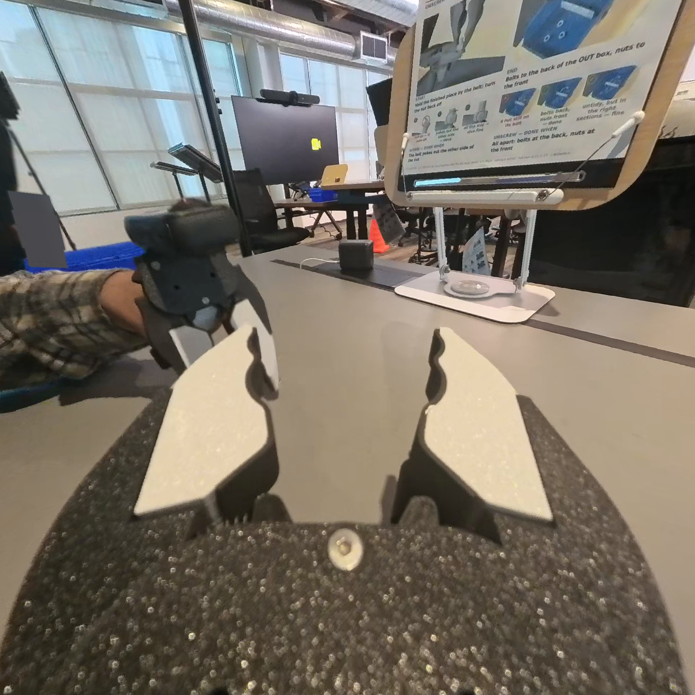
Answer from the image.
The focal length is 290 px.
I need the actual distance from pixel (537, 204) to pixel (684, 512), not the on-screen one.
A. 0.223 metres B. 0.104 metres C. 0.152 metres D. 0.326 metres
D
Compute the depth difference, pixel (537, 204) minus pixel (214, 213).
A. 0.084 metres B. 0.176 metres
B
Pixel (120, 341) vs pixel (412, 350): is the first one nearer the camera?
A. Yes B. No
A
